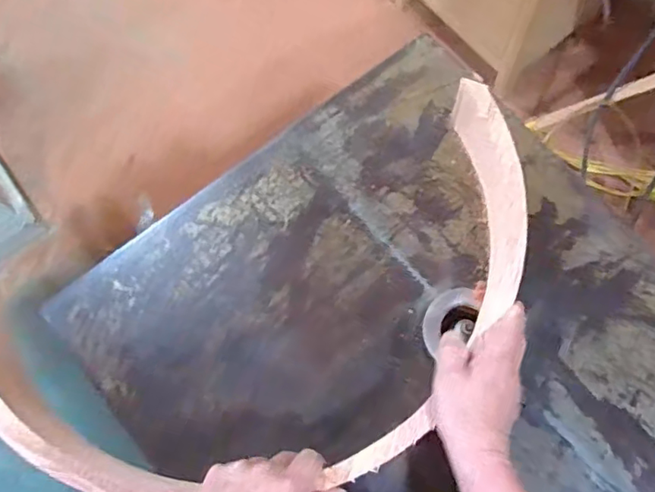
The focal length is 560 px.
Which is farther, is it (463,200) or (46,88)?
(46,88)

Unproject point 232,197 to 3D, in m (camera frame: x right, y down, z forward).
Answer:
(-0.108, -0.056, 0.677)

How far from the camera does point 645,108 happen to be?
1.302 meters

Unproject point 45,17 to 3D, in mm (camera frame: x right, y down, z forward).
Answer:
(-811, -662, 1788)

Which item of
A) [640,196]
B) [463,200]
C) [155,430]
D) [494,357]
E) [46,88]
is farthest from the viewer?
[46,88]

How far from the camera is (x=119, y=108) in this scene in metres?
1.743

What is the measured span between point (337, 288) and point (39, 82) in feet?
4.870

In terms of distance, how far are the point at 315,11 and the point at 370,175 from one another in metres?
1.262

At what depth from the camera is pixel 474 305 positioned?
0.602 metres

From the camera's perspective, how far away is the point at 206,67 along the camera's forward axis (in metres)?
1.764

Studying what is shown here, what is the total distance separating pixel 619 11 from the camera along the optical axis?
1375 mm

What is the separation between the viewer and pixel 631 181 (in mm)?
1358

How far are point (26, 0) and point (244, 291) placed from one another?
5.220ft

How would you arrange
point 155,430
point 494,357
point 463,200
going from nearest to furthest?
point 494,357 → point 155,430 → point 463,200

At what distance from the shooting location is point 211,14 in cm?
181.4

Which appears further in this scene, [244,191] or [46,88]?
[46,88]

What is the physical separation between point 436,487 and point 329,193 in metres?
0.344

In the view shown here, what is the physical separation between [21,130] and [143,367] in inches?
53.31

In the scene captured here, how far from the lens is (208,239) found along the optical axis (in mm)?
660

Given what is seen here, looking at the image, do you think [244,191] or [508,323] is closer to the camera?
[508,323]

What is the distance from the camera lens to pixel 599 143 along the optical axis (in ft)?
4.617

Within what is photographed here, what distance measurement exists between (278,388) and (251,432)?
5.1cm

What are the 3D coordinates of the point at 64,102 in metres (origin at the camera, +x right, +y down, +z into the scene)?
(-0.747, -0.407, 1.745)
